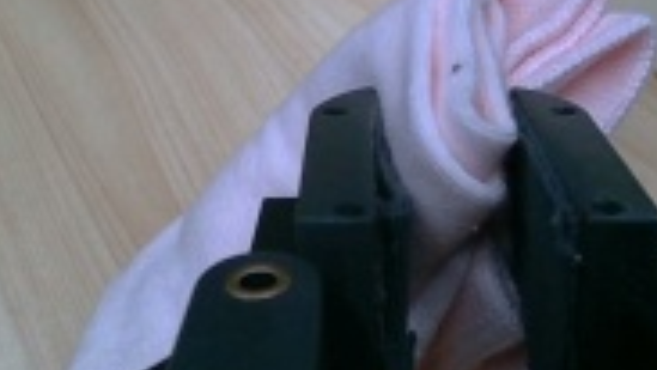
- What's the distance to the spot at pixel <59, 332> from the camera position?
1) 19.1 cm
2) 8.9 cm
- 1)
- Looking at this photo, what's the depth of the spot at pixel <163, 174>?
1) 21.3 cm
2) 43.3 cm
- 1)
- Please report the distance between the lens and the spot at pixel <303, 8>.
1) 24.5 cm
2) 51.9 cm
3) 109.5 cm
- 1)
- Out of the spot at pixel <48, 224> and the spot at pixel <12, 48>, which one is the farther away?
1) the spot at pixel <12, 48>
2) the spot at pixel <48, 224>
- 1)
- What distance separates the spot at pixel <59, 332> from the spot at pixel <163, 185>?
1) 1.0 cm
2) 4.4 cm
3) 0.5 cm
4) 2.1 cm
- 2)
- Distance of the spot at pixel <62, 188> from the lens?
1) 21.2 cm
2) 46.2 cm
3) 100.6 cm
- 1)
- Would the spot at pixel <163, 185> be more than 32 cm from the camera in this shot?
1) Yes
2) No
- 2)
